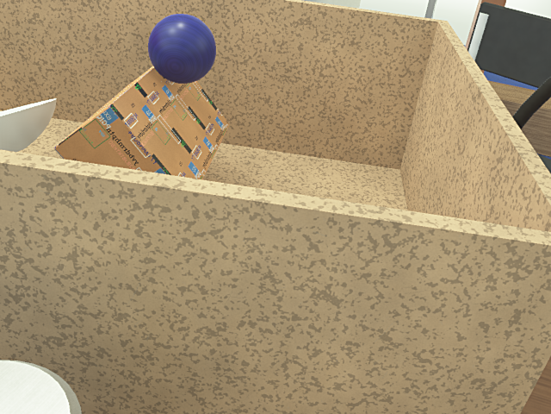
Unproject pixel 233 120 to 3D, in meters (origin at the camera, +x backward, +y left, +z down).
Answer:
(-0.639, 0.047, -0.098)

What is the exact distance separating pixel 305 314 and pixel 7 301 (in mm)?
147

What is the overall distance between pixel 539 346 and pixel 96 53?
0.53m

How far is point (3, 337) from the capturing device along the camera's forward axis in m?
0.29

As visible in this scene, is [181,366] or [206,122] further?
[206,122]

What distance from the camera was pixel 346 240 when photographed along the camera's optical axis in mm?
240

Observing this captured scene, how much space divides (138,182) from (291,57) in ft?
1.29

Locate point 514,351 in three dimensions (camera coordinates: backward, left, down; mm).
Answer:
(-263, -111, 67)

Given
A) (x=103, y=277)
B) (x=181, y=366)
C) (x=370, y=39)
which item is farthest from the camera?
(x=370, y=39)

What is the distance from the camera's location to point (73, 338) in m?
0.29

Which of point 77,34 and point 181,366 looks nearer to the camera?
point 181,366

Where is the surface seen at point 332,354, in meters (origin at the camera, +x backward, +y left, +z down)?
(-0.276, -0.028, 0.072)

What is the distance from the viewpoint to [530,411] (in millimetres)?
376

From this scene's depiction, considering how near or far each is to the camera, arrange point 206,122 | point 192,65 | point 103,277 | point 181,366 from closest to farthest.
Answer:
point 103,277
point 181,366
point 192,65
point 206,122

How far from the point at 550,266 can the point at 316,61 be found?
1.332ft

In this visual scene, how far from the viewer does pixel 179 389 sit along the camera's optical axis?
30.0 centimetres

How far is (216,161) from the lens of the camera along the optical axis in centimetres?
61.5

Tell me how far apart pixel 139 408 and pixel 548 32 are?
167.8cm

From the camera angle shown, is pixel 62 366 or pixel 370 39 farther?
pixel 370 39

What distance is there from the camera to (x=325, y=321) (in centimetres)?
26.5

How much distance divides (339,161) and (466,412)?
0.40 metres

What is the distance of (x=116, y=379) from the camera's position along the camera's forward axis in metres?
0.30

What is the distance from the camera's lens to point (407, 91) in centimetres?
60.2
